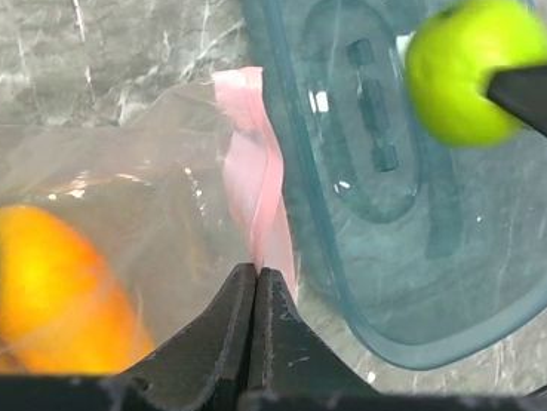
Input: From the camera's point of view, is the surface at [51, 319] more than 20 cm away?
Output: yes
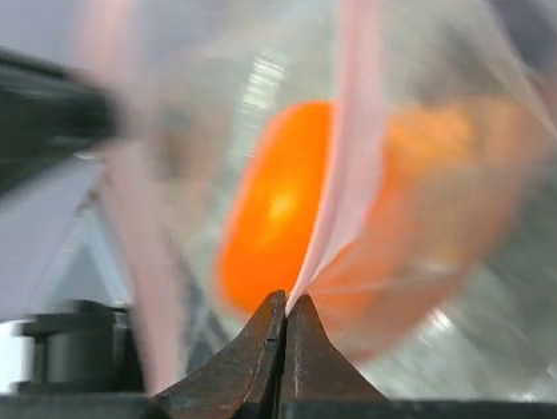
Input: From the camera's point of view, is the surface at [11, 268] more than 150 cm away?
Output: no
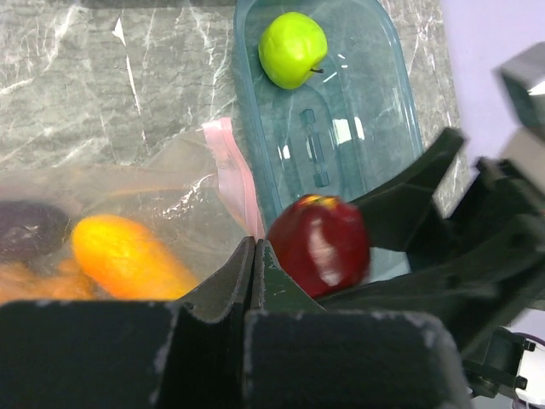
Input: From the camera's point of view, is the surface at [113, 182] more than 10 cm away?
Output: yes
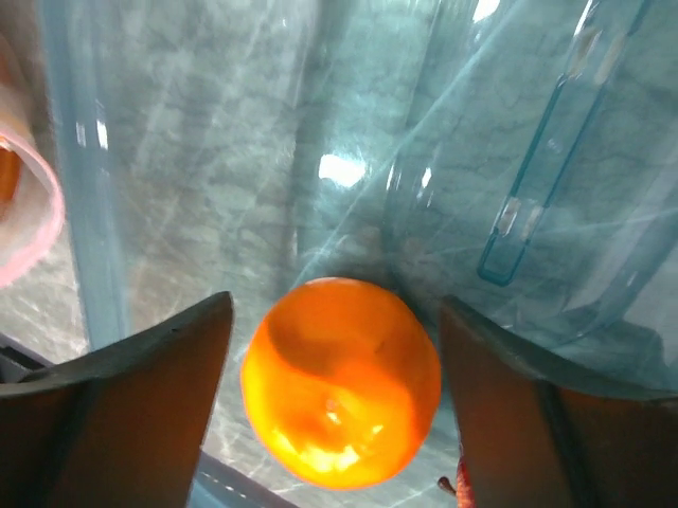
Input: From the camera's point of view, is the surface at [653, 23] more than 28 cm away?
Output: no
